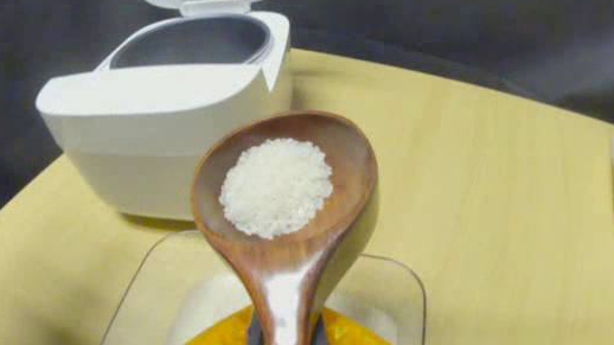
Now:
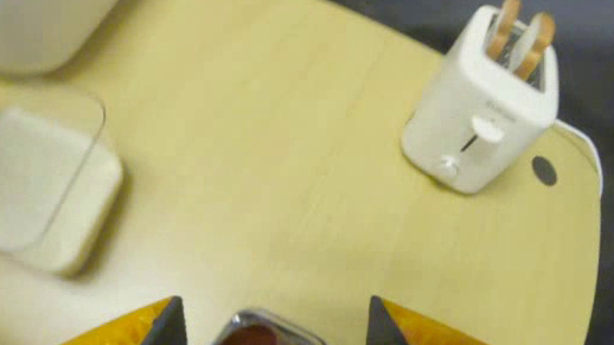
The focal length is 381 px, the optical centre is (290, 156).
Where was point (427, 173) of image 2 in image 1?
out of view
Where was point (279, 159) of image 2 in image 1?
[540, 270]
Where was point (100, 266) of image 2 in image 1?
out of view
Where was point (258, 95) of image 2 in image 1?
[490, 205]
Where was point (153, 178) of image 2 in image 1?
[429, 324]
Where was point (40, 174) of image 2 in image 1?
out of view
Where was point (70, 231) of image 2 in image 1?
out of view
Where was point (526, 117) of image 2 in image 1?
out of view
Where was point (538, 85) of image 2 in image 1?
out of view
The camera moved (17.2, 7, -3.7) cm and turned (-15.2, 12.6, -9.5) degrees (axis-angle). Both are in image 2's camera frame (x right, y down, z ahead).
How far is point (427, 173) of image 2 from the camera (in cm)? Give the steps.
Match in image 1: out of view, so can't triangulate
Depth by eye ≈ 45.0 cm
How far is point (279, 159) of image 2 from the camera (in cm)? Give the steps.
Match in image 1: (540, 270)
Lens distortion: too large to triangulate
Depth by eye ≈ 42.0 cm
